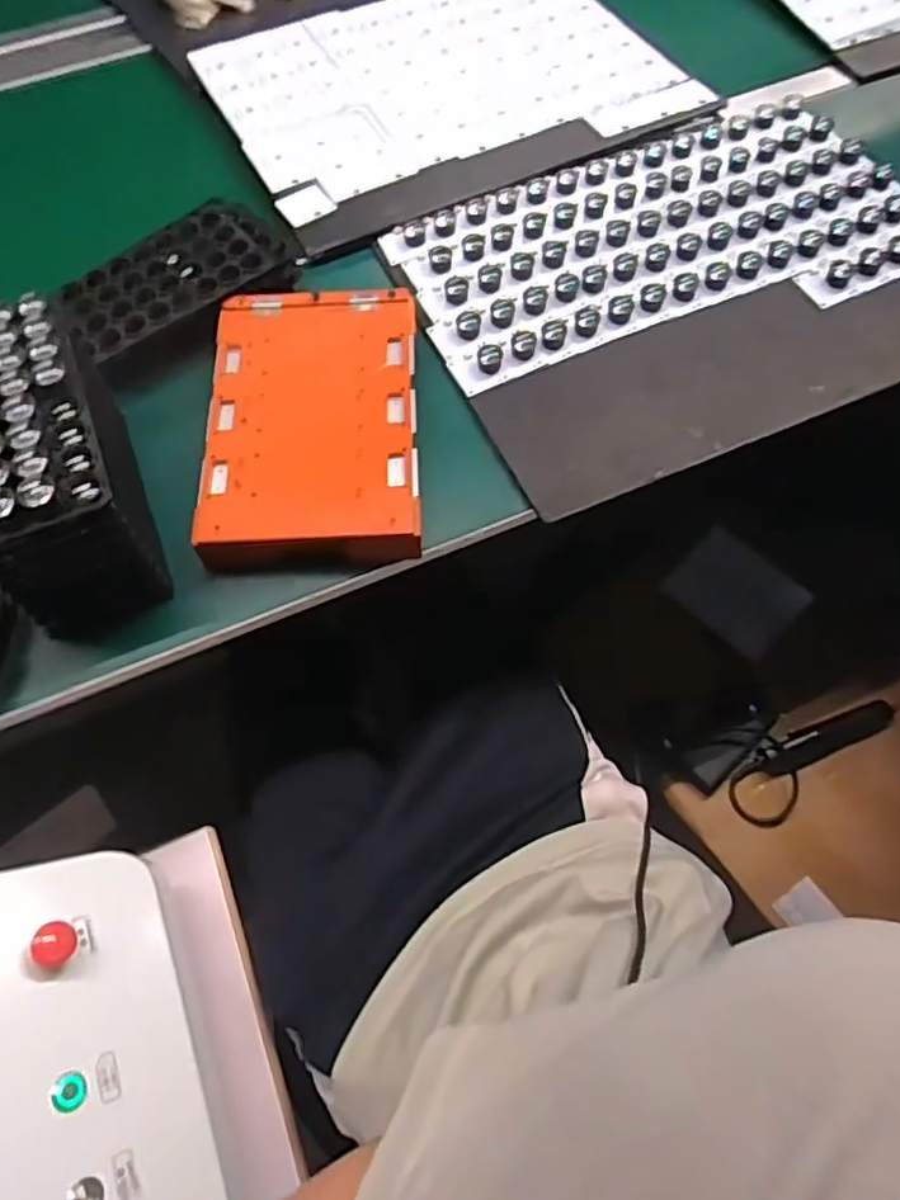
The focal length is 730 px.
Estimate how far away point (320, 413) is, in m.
0.57
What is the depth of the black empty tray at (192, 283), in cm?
65.9
